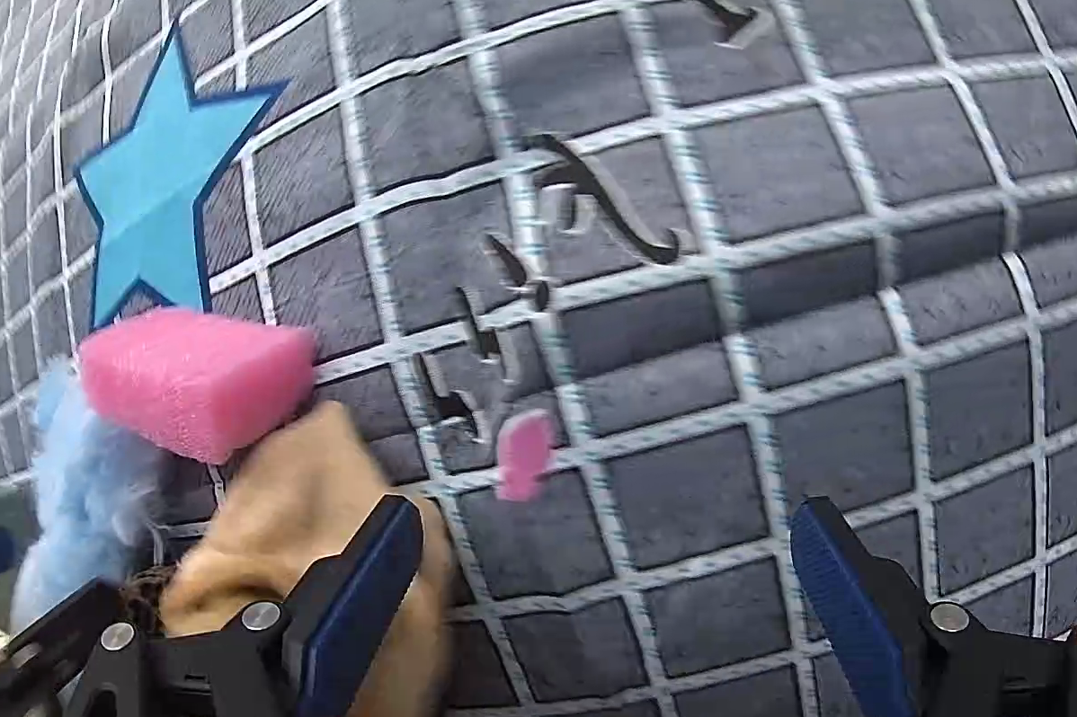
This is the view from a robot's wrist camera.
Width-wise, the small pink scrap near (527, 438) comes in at 1.4 centimetres.
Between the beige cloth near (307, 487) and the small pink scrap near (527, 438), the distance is 6.1 centimetres.
